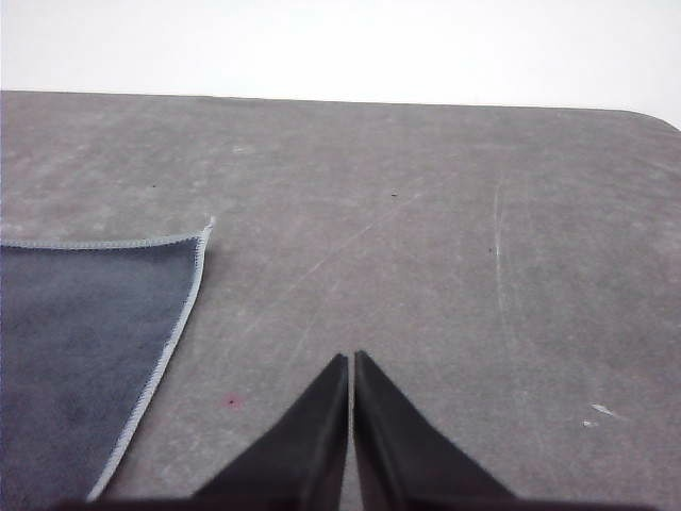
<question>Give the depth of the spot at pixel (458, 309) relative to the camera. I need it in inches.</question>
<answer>The distance from the camera to the spot at pixel (458, 309) is 12.5 inches.</answer>
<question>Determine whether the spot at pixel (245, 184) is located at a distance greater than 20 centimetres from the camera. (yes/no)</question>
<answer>Yes</answer>
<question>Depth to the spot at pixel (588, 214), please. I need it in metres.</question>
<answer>The distance from the camera to the spot at pixel (588, 214) is 0.429 metres.</answer>
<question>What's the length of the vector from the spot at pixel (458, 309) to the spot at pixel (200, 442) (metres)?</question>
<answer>Straight-line distance, the spot at pixel (458, 309) to the spot at pixel (200, 442): 0.175 metres.</answer>
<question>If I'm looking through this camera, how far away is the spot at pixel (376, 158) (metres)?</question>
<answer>In camera coordinates, the spot at pixel (376, 158) has a depth of 0.526 metres.</answer>
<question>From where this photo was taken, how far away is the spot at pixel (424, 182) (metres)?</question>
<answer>The depth of the spot at pixel (424, 182) is 0.477 metres.</answer>
